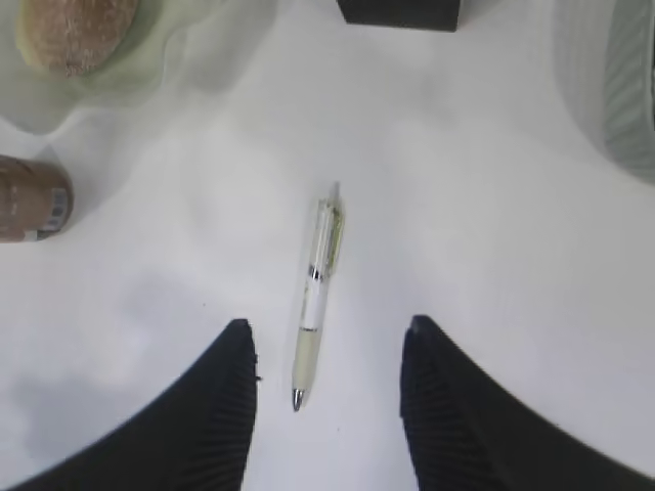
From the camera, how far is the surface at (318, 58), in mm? Around 331mm
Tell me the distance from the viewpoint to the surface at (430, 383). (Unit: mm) Around 92mm
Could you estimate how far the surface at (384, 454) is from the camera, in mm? Around 320mm
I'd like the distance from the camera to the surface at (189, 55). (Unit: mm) Around 348mm
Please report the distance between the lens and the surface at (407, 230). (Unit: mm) Around 318mm
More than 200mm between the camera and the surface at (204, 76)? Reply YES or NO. YES
